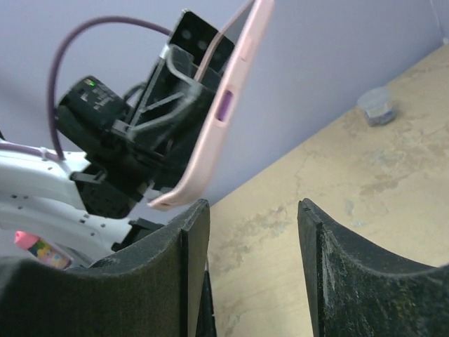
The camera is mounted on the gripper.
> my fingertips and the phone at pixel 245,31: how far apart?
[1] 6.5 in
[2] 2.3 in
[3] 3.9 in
3
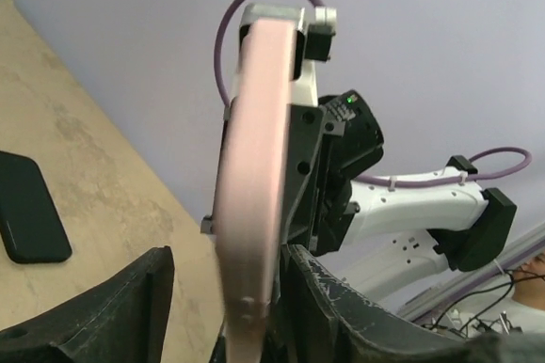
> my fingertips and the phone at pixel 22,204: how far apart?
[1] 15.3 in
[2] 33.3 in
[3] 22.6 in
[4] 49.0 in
1
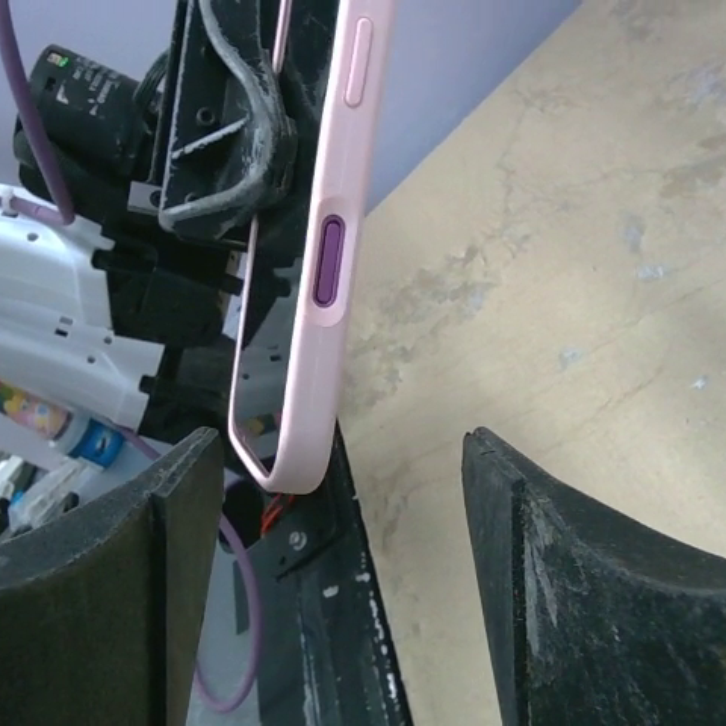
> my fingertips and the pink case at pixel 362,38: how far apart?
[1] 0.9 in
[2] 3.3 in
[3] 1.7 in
2
